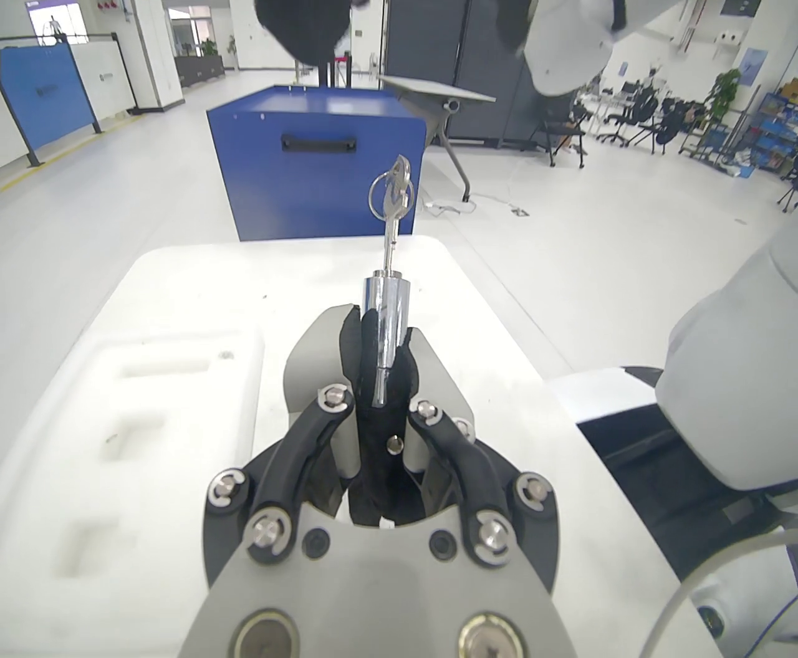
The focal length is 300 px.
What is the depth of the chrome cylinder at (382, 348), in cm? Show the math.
Real size ≈ 5.3 cm
Opposite edges: (379, 407), (387, 271)
Apparent size = √((387 − 379)² + (407 − 271)²) = 136 px
Distance from the camera = focal length × real size ÷ apparent size = 300 × 5.3 ÷ 136 = 11.7 cm
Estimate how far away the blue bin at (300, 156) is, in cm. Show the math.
Real size ≈ 40.2 cm
Opposite edges: (220, 165), (421, 156)
Apparent size = √((421 − 220)² + (165 − 156)²) = 201 px
Distance from the camera = focal length × real size ÷ apparent size = 300 × 40.2 ÷ 201 = 60.0 cm
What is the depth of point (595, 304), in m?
1.613
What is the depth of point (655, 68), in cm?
440.1
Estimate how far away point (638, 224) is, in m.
2.492
